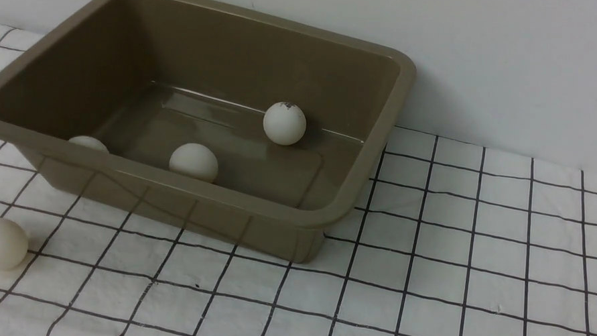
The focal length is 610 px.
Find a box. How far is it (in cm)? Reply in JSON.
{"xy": [158, 74], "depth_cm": 63.0}
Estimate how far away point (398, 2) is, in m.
0.533
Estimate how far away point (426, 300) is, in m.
0.484
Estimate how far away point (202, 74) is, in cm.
61.6
